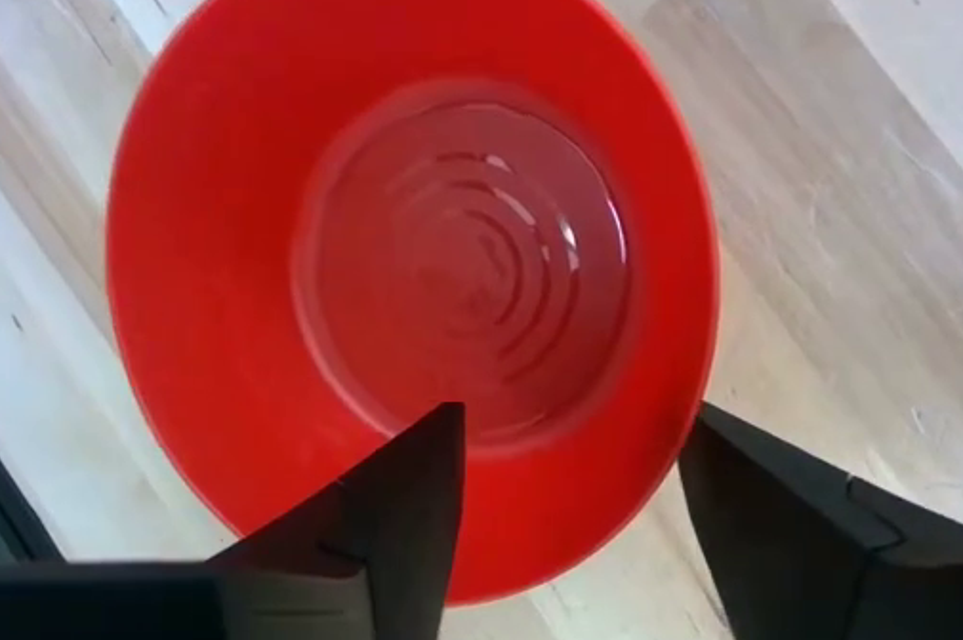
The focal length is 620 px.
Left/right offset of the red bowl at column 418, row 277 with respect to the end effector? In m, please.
0.04 metres to the left
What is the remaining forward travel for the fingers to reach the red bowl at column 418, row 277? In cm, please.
5 centimetres
